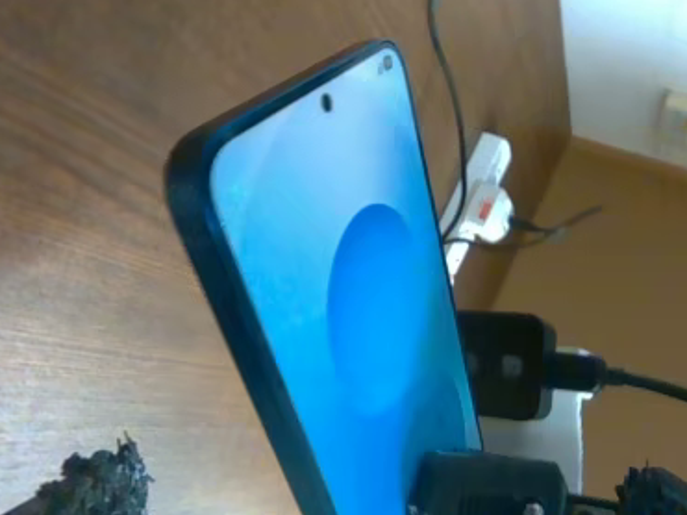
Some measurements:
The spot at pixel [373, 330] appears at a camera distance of 126mm.
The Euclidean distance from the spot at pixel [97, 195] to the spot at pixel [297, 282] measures 199mm.
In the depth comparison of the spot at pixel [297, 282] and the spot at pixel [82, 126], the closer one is the spot at pixel [297, 282].
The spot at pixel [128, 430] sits 342mm from the camera.
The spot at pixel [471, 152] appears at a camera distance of 631mm.
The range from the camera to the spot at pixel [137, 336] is 322mm.
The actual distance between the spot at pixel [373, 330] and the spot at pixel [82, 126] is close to 180mm.
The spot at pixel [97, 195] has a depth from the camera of 270mm.
